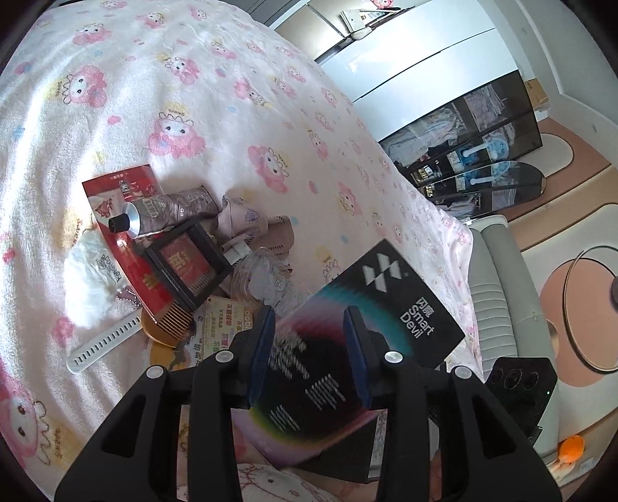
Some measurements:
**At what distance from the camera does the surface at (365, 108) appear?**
I'd say 61.3 in.

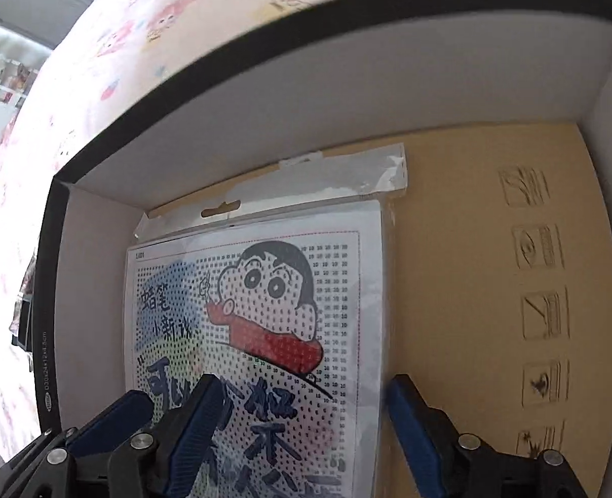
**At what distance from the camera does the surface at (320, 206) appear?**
I'd say 5.2 in.

